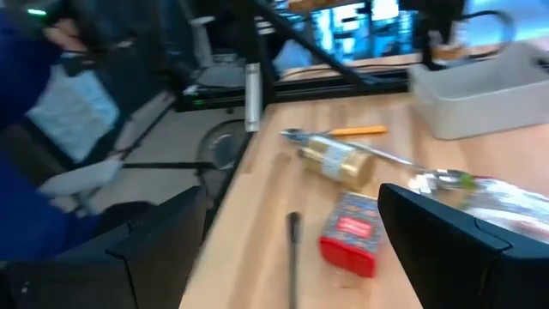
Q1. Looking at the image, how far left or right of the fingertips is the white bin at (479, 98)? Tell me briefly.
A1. Close to 27.8 cm to the right.

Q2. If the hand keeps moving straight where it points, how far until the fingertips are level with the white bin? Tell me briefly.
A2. Around 29.3 cm forward.

